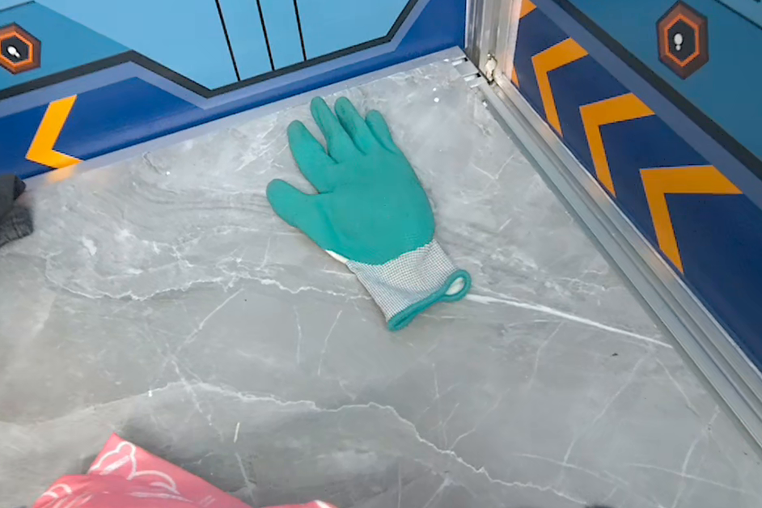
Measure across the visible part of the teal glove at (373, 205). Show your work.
Actual size ≈ 9.5 cm
Edge pixels: (313, 240), (418, 180)
Apparent size = √((418 - 313)² + (240 - 180)²) = 121 px
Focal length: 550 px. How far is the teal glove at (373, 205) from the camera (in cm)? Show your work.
Depth = focal length · actual size / apparent size = 550 · 9.5 / 121 = 43.2 cm
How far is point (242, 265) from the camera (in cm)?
43.7
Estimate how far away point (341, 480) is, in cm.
32.3
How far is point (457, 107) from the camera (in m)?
0.512
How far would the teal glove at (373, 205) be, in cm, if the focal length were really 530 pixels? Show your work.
Depth = focal length · actual size / apparent size = 530 · 9.5 / 121 = 41.6 cm
